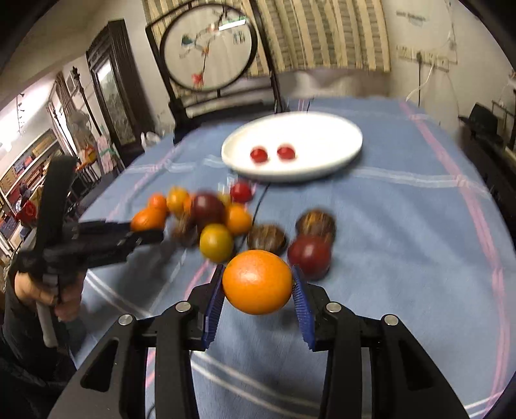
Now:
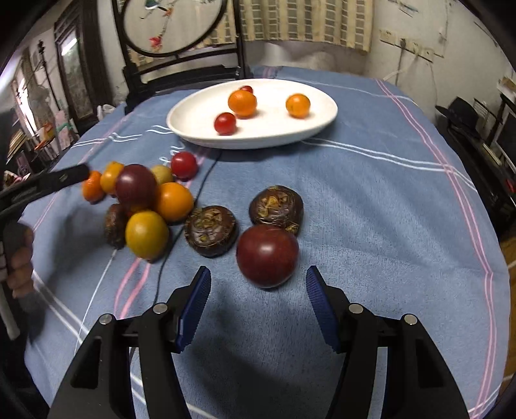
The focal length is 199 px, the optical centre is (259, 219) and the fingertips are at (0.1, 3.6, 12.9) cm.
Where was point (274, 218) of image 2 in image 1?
[314, 231]
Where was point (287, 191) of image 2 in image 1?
[324, 211]
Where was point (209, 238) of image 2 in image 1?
[266, 245]
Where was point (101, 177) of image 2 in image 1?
[166, 200]
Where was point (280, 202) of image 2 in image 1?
[318, 219]
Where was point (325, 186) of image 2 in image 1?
[354, 206]
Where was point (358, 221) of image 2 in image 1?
[379, 232]
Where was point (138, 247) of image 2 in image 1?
[210, 251]
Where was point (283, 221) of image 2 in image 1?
[321, 233]
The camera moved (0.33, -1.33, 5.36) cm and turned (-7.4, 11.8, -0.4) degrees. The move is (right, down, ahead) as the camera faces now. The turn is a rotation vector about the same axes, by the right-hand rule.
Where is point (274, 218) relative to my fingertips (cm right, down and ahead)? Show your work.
In image 1: (314, 231)
Lens distortion: too large to triangulate
Depth ~ 14.5 cm
Right of the camera = (x - centre x) * depth / focal length = (274 - 259) * 14.5 / 199 = 1.1 cm
Down from the camera = (y - centre y) * depth / focal length = (218 - 219) * 14.5 / 199 = -0.1 cm
From the fingertips = (right, down, depth) - fingertips = (1.1, -0.1, 14.5) - (0.1, 3.6, 12.9) = (1.0, -3.7, 1.6) cm
Between the fingers? no
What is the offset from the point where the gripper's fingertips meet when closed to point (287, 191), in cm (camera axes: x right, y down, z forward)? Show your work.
In image 1: (324, 211)
Lens distortion: small
With the camera's turn undone = (324, 211) rotated by (7.4, -11.8, 0.4) degrees = (282, 186)
Disparity in x = 282 - 287 = -5 px, too small to triangulate
Depth ~ 15.7 cm
Right of the camera = (x - centre x) * depth / focal length = (287 - 259) * 15.7 / 199 = 2.2 cm
Down from the camera = (y - centre y) * depth / focal length = (191 - 219) * 15.7 / 199 = -2.2 cm
From the fingertips = (right, down, depth) - fingertips = (2.2, -2.2, 15.7) - (0.1, 3.6, 12.9) = (2.1, -5.8, 2.8) cm
Between the fingers? no
